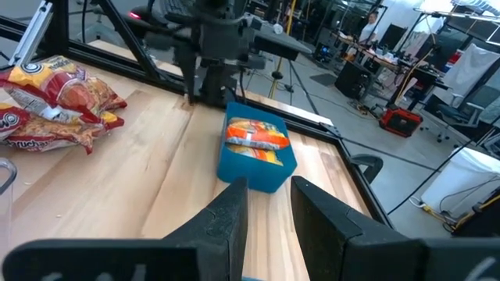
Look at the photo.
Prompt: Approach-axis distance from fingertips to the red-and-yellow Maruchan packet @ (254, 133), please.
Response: roughly 33.0 centimetres

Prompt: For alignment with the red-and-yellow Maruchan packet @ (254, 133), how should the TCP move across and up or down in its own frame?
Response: left: 0.1 centimetres, down: 8.8 centimetres

